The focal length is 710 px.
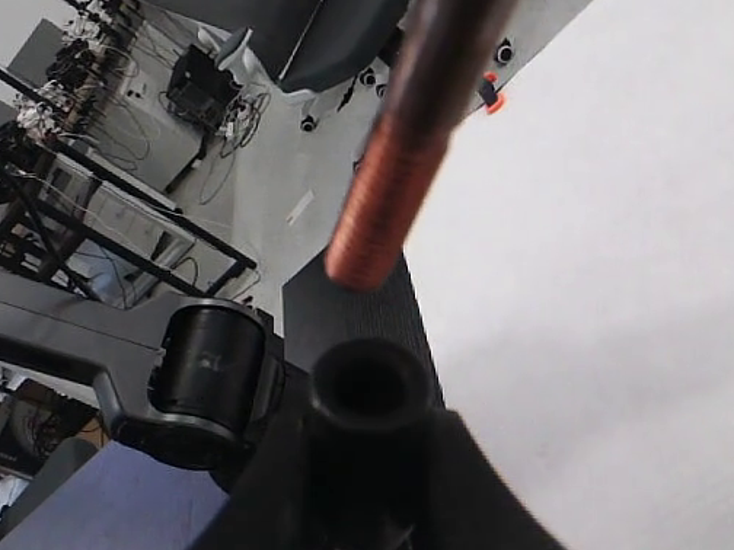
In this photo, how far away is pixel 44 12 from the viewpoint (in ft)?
13.326

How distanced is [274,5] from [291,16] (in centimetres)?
6.5

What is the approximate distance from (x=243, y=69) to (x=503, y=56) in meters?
0.801

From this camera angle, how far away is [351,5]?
2.153 metres

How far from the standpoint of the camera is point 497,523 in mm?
85

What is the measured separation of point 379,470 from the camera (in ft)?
0.336

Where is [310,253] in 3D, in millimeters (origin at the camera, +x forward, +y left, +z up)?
(2465, 192, 72)

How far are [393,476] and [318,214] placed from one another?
8.183ft

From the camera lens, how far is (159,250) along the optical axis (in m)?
3.626

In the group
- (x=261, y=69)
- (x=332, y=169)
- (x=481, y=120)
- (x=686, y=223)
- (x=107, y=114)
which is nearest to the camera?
(x=686, y=223)

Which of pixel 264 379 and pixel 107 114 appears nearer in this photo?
pixel 264 379

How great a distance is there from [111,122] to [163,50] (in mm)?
674

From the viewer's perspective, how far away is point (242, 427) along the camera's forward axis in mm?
431

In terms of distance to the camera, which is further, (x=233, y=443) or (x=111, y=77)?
(x=111, y=77)

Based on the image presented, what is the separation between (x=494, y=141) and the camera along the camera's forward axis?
1.977ft

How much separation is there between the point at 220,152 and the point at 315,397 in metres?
3.965

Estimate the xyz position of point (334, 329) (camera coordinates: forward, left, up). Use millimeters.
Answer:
(638, 29, -48)

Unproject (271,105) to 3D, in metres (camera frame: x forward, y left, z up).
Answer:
(3.647, 0.487, 0.866)

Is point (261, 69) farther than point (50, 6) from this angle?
No

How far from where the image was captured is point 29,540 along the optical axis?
94.8 cm

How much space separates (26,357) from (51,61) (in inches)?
156.53

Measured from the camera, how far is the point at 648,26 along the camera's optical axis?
530 millimetres

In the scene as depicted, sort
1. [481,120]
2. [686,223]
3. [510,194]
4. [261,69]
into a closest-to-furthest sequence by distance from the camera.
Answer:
[686,223]
[510,194]
[481,120]
[261,69]
